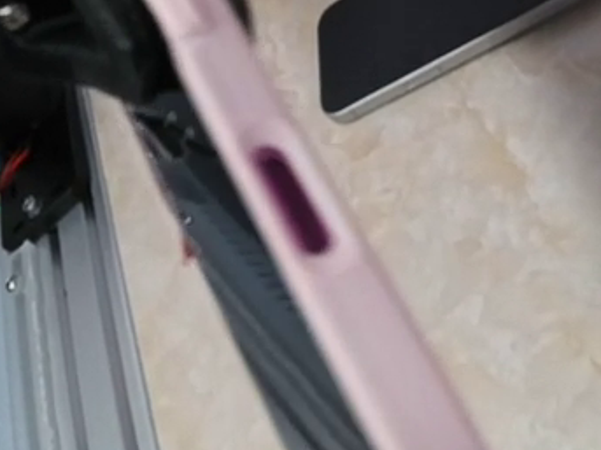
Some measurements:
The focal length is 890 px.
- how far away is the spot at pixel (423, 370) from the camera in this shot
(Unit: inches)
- Approximately 4.2 in.
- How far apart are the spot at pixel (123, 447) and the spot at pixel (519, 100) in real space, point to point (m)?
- It comes to 0.223 m.
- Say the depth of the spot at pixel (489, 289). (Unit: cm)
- 30.5 cm from the camera.
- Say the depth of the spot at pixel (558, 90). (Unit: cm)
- It's about 32.3 cm away.
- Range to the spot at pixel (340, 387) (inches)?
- 4.3 in.
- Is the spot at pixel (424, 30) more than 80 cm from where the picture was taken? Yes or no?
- no
